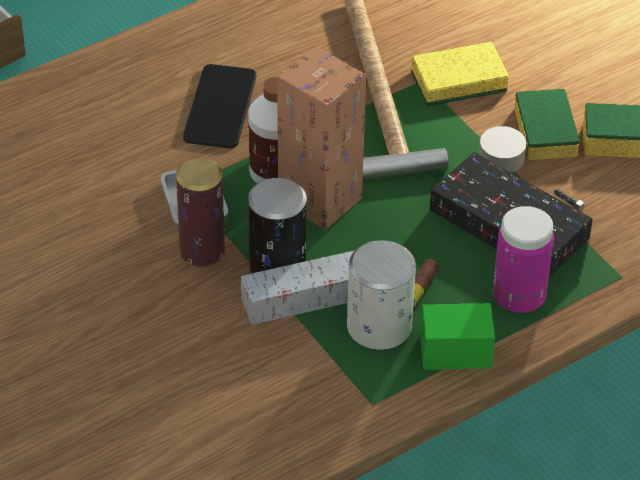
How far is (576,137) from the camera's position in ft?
8.395

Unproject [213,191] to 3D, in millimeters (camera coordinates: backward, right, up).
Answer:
(-2354, -121, 55)

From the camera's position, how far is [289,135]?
2419mm

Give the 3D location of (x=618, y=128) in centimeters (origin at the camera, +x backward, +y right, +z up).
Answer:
(-255.8, 36.8, 13.7)

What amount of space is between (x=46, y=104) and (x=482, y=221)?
1.927 ft

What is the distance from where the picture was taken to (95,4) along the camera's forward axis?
4.164 meters

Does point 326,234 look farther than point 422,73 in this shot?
No

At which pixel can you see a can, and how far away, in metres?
(276,224), 2.337 metres

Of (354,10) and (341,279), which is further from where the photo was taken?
(354,10)

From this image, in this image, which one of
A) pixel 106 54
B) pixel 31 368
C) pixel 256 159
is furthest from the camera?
pixel 106 54

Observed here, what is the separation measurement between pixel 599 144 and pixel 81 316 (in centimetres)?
67.5

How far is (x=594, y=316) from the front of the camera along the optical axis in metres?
2.394

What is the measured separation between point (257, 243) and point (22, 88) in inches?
18.13

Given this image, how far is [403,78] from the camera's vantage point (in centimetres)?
267.2

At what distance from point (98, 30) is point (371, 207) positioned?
171.7cm

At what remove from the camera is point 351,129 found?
241.0 cm

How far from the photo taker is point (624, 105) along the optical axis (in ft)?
8.487

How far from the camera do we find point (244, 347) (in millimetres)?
2357
